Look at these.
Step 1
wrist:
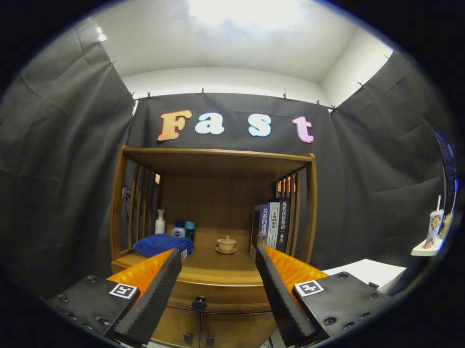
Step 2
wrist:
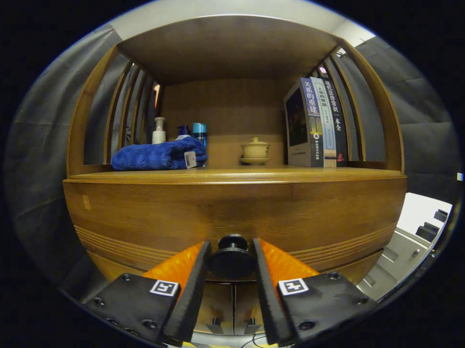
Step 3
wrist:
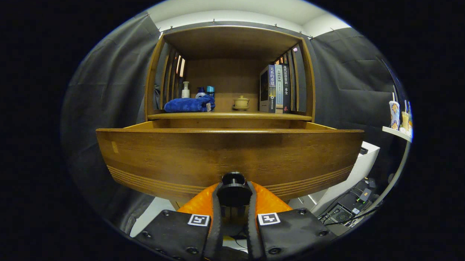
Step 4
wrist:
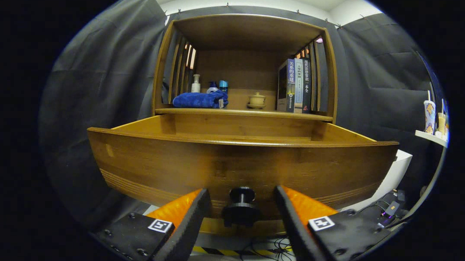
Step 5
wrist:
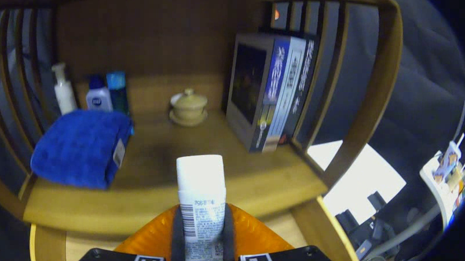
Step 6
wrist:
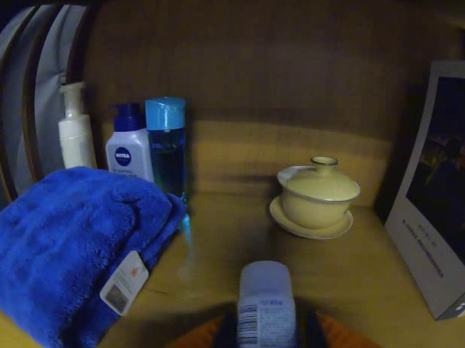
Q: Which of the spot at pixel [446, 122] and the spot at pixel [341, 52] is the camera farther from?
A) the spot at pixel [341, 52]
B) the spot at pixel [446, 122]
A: A
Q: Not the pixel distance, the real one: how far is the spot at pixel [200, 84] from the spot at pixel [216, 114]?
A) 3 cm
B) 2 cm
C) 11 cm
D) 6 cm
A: D
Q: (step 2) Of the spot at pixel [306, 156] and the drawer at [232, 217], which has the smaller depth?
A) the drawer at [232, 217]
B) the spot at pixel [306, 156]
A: A
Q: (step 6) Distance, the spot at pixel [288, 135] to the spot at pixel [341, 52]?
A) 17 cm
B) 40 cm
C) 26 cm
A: A
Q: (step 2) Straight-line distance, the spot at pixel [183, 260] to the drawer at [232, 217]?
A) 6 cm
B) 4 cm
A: A
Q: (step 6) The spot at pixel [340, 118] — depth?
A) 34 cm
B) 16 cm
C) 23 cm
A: A
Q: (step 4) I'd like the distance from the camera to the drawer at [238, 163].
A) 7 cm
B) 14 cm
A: B
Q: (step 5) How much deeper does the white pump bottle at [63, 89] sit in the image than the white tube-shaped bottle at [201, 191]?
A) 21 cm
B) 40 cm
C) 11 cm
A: A
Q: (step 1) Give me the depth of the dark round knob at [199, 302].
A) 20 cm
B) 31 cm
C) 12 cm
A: B
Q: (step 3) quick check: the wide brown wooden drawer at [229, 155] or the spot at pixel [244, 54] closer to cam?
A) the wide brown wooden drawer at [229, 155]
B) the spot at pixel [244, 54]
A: A
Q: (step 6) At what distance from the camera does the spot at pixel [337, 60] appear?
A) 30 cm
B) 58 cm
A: A
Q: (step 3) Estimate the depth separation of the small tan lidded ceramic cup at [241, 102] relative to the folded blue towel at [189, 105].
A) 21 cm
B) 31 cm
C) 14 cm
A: A
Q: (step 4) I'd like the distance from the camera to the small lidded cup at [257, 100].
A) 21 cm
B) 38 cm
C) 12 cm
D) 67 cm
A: D
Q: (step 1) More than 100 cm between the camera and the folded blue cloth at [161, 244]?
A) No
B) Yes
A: A
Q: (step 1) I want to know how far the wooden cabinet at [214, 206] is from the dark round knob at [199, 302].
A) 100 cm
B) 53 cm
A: B
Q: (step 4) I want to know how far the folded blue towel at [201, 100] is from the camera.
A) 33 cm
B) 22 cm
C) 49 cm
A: C
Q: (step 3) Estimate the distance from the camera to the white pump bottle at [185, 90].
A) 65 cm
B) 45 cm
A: A
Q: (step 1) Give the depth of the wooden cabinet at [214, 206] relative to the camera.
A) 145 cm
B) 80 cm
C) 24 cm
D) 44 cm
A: B
